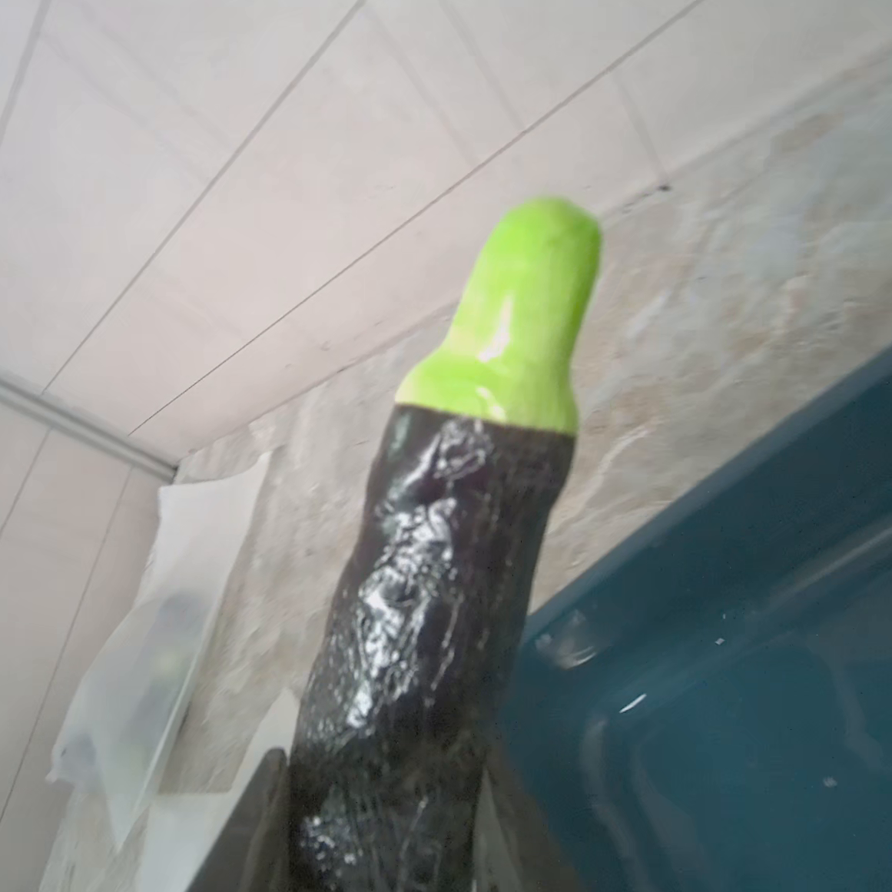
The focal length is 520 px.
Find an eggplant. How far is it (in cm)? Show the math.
Pixel: (437, 580)
Endpoints: (358, 536), (533, 577)
Span in the image = √((533 - 358)² + (577 - 536)²) = 180 px
Physical span ≈ 2.7 cm
Distance = focal length × physical span / span in the image = 520 × 2.7 / 180 = 7.8 cm
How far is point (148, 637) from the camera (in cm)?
52.5
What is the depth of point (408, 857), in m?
0.07
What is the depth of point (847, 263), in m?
0.24
